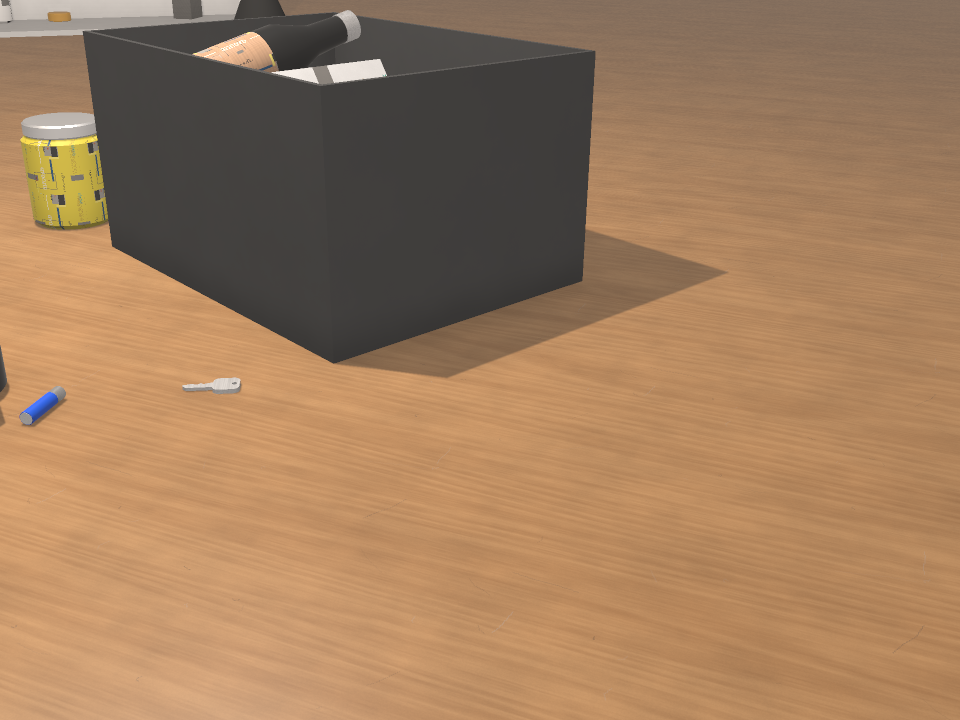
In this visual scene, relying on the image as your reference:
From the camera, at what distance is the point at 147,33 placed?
41.59 inches

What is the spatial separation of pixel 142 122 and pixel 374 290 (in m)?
0.311

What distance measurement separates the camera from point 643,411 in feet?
2.532

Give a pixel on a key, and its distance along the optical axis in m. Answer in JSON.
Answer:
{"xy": [217, 386], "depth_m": 0.792}

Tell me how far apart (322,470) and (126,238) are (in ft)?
1.662

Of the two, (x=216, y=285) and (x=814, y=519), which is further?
(x=216, y=285)

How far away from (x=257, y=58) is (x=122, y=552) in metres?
0.576

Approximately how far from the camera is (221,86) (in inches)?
33.57

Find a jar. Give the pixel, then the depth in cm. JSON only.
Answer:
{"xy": [64, 170], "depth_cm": 112.7}

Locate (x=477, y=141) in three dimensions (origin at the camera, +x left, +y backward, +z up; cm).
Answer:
(0.2, -87.4, 18.3)

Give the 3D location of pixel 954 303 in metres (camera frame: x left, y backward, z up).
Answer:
(-0.449, -0.987, 0.054)

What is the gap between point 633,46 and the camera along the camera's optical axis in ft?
8.571

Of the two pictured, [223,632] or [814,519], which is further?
[814,519]

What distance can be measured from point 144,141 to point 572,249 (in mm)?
418

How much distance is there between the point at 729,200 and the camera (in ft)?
4.292

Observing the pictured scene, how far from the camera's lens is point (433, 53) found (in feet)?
3.581

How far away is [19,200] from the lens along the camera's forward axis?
1.263 m

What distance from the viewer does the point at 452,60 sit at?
107.3 cm

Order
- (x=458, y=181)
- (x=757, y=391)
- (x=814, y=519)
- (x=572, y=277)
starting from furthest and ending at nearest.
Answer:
(x=572, y=277) → (x=458, y=181) → (x=757, y=391) → (x=814, y=519)
